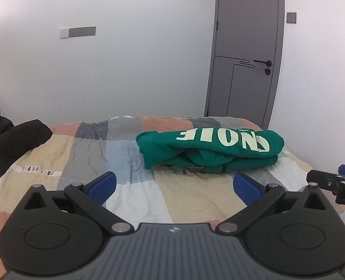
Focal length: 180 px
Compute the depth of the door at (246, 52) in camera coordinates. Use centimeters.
About 135.5 cm
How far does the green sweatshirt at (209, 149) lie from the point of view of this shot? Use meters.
About 0.525 m
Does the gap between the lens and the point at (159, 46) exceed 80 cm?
Yes
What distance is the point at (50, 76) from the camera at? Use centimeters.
About 137.4 cm
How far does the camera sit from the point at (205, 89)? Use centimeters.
About 205.6 cm
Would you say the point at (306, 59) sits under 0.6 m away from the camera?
No
